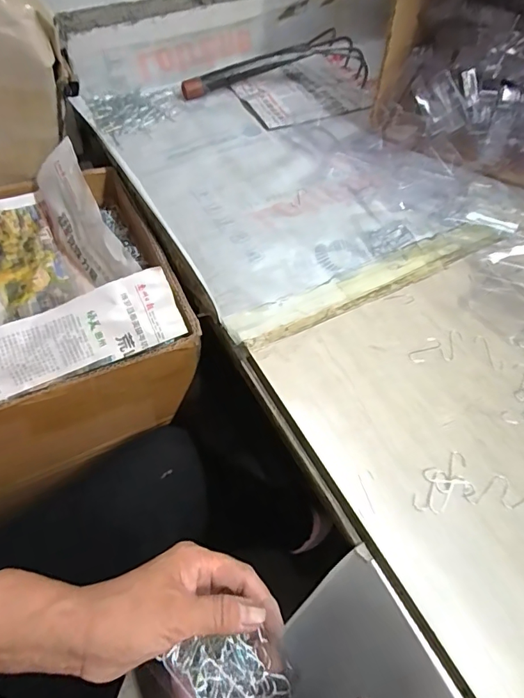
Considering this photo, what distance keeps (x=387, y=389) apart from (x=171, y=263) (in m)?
0.273

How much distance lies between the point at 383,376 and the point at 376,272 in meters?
0.136

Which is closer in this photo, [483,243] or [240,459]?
[483,243]

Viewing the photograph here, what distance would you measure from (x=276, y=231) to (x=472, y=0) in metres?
0.436

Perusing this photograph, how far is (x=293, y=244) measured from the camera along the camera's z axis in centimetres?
50.8

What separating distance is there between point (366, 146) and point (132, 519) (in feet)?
1.862

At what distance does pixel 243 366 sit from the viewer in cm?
43.0

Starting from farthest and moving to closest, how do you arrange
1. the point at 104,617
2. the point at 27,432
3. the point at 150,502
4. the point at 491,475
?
the point at 150,502 → the point at 27,432 → the point at 491,475 → the point at 104,617

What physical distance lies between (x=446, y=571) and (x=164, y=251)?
413mm

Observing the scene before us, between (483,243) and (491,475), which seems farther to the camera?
(483,243)

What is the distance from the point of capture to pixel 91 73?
0.620m

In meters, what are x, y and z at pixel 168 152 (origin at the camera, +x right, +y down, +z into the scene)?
(-0.128, -0.269, 0.590)

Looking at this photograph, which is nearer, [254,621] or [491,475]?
[254,621]

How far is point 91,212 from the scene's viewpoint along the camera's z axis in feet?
1.571

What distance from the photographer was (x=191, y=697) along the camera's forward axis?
28.4 centimetres

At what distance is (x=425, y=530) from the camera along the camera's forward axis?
0.350 meters

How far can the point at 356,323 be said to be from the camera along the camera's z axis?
458mm

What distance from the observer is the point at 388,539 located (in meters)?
0.344

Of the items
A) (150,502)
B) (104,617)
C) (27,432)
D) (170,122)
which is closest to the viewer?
(104,617)

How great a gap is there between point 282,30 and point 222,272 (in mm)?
509

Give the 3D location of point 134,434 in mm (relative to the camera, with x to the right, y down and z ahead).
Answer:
(-157, 104, 547)

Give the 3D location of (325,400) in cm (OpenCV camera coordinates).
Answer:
(5.7, 4.6, 40.8)

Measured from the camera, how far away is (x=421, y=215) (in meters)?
0.559
